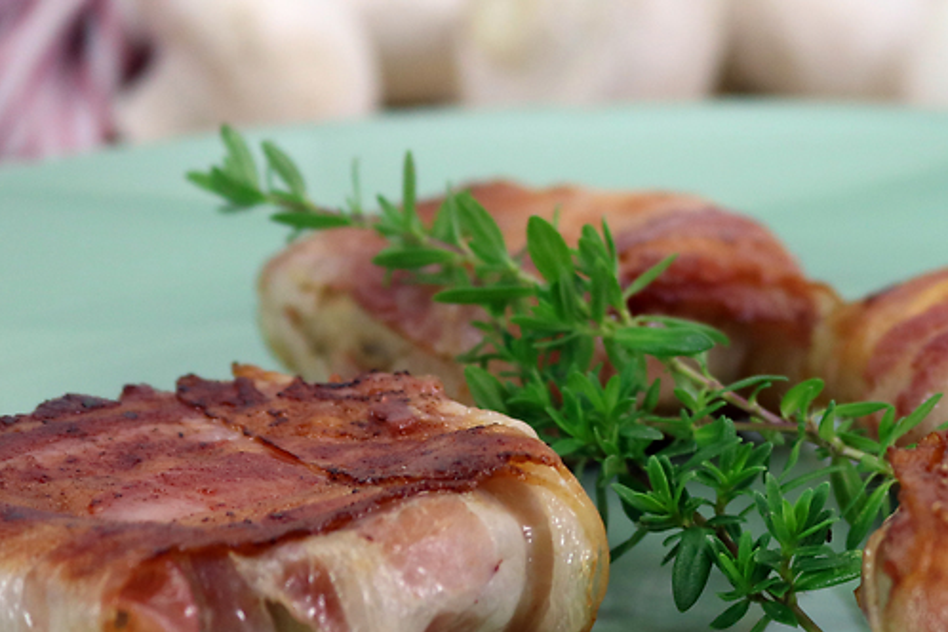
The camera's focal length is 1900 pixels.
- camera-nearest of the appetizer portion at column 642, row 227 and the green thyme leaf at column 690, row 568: The green thyme leaf
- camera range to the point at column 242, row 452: 7.0 inches
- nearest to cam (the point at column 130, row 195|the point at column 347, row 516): The point at column 347, row 516
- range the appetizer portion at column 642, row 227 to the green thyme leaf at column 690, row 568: 2.9 inches
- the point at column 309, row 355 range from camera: 9.7 inches
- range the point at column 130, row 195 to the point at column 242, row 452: 5.7 inches
